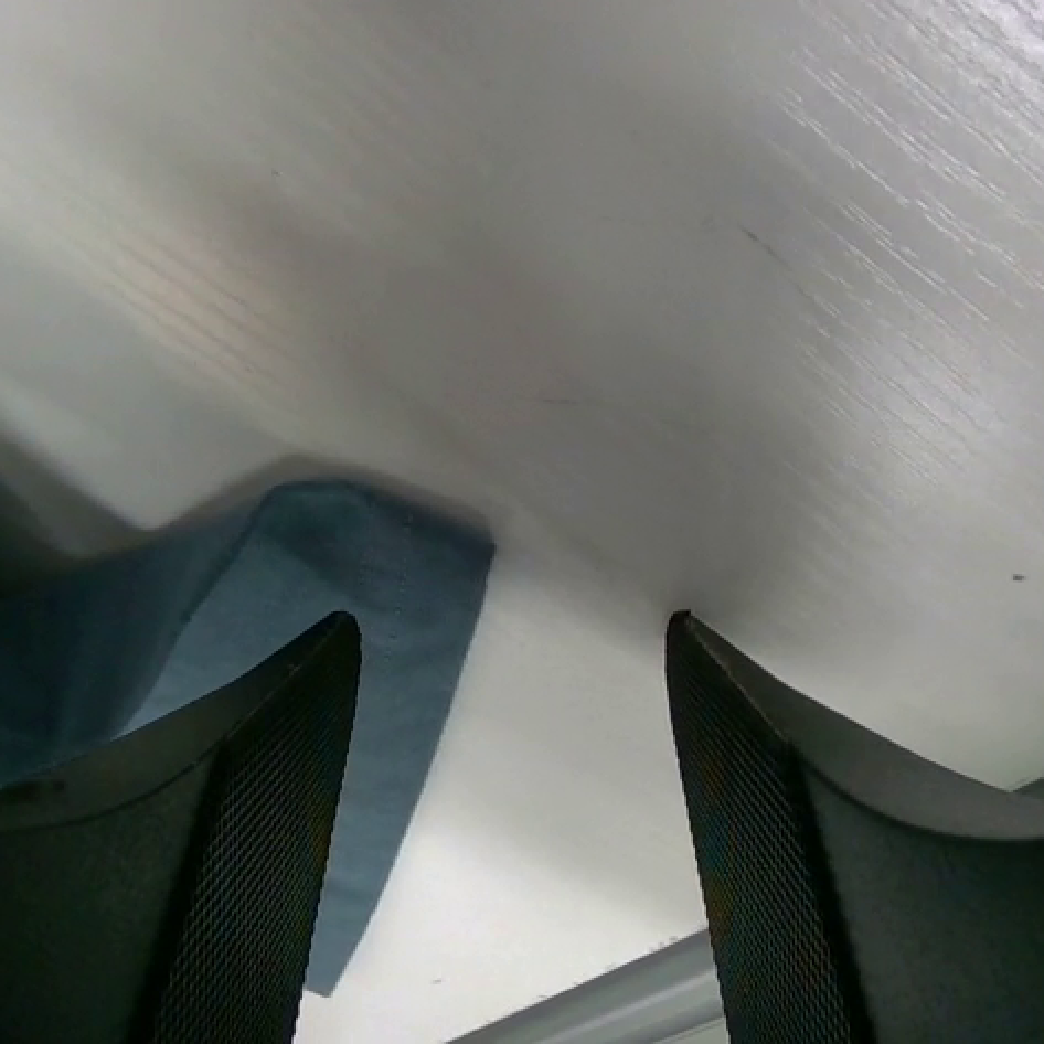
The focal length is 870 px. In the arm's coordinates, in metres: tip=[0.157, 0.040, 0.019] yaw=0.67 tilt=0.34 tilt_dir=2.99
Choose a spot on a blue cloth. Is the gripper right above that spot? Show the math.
Blue cloth: at (23, 685)
Going straight down, the gripper lands at: (525, 591)
Error right in the image: about -0.088 m
Error up in the image: about -0.014 m
Image right, in the arm's axes = (cos(yaw), sin(yaw)) = (cos(0.67), sin(0.67)) = (0.784, 0.621)
Image up, in the arm's axes = (-sin(yaw), cos(yaw)) = (-0.621, 0.784)
Move = error right * image right + error up * image up = -0.088 * (0.784, 0.621) + (-0.014) * (-0.621, 0.784) = (-0.060, -0.066) m
Target = tip + move = (0.157, 0.040) + (-0.060, -0.066) = (0.097, -0.026) m
Distance to move = sqrt((-0.060)^2 + (-0.066)^2) = 0.089 m
Lined up (within 0.02 m)? 0.089 >= 0.02, so no
